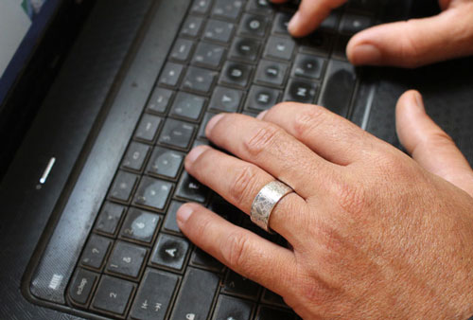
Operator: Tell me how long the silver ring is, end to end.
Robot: Around 2.2 cm, longest side.
